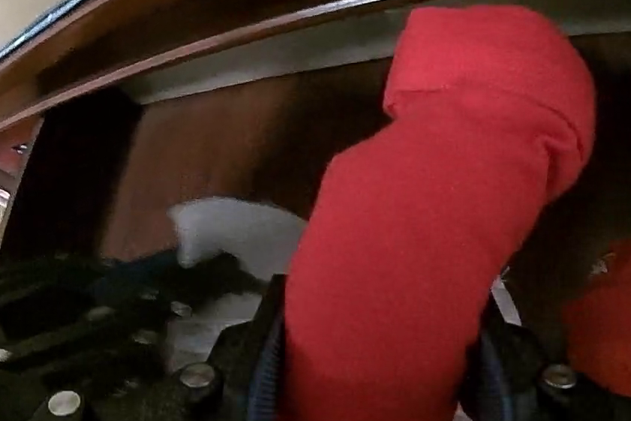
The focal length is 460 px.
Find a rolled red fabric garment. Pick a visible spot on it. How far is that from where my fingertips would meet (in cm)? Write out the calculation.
Where the fingertips would meet: at (378, 296), depth ≈ 12.9 cm
Rolled red fabric garment: at (445, 177), depth ≈ 10.0 cm
Forward = object depth − fingertip depth = 10.0 − 12.9 = -2.9 cm
Right of the fingertips ≈ 1.4 cm
Down from the fingertips ≈ -3.5 cm
Distance = √(forward² + right² + down²) = √((-2.9)² + 1.4² + (-3.5)²) = 4.8 cm
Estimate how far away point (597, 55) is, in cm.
21.5
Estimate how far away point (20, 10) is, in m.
0.14
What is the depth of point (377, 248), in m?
0.09
